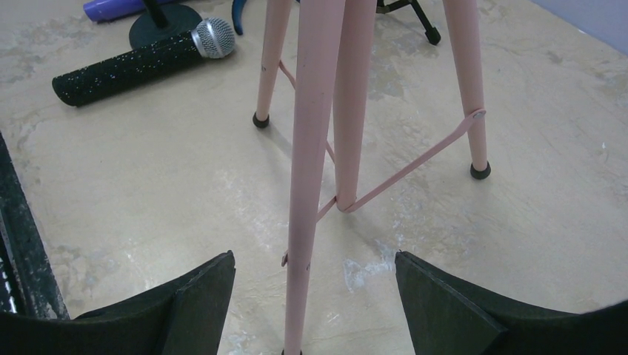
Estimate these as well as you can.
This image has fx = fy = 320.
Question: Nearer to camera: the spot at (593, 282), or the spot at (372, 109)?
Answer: the spot at (593, 282)

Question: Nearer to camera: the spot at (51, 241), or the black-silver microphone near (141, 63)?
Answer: the spot at (51, 241)

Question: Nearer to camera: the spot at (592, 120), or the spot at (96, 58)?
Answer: the spot at (592, 120)

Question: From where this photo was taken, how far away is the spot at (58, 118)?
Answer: roughly 0.421 m

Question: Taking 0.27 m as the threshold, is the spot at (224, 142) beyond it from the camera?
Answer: yes

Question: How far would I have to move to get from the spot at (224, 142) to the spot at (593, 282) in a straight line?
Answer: roughly 0.408 m

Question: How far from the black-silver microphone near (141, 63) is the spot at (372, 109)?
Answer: roughly 0.302 m

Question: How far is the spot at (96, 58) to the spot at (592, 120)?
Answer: roughly 0.662 m

